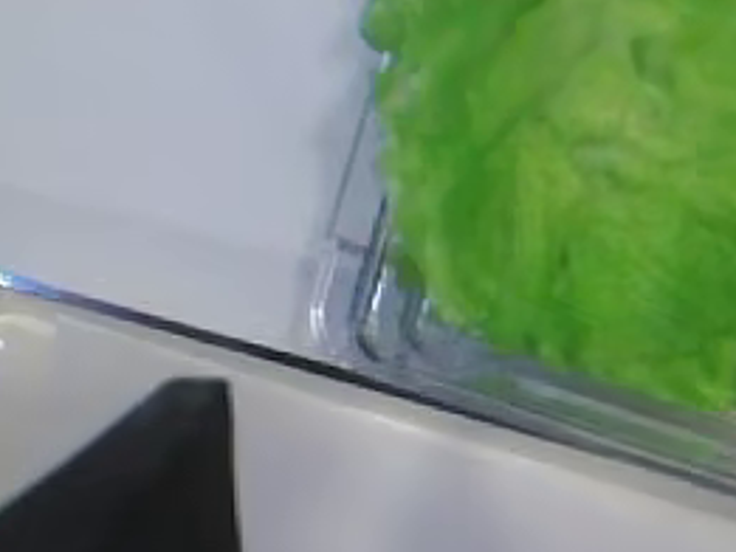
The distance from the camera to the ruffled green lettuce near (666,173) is 0.248 m.
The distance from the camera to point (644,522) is 0.297 m.
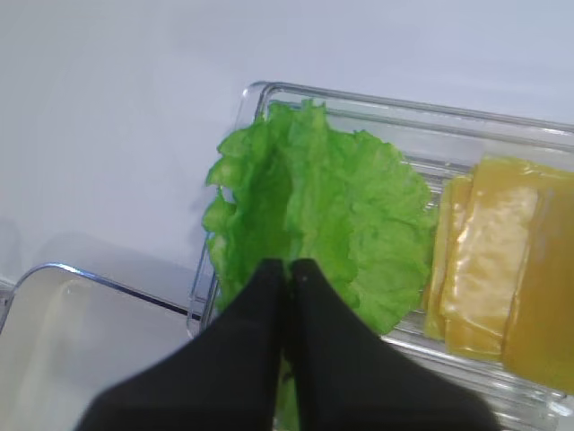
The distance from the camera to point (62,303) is 0.310 m.
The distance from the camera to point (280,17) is 0.312 m.
